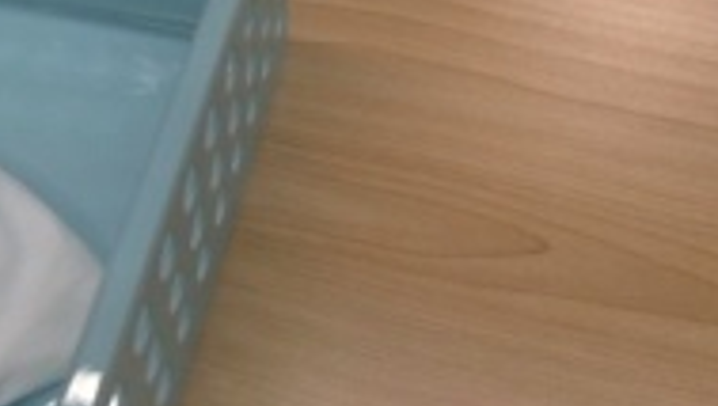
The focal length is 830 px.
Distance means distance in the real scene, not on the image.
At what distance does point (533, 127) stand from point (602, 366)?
0.07 metres

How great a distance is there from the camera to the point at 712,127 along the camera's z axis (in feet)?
0.78

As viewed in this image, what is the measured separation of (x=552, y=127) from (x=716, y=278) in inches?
2.28

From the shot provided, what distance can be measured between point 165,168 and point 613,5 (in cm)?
17.9

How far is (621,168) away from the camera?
22.9cm

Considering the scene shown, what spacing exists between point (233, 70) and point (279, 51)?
2.47 inches

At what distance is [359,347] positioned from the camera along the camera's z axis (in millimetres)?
199

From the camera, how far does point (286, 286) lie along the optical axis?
0.676 feet

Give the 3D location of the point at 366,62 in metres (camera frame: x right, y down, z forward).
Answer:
(0.002, -0.041, 0.245)

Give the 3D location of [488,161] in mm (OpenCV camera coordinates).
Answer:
(34, -11, 228)

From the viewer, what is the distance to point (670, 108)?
0.787 feet

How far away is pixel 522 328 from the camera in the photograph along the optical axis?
0.667 ft

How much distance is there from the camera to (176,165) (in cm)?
12.7

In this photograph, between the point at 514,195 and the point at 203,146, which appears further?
the point at 514,195

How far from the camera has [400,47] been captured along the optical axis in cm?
24.9

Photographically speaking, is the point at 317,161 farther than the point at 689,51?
No

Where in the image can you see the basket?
(184, 244)

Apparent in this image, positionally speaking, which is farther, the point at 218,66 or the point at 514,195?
the point at 514,195
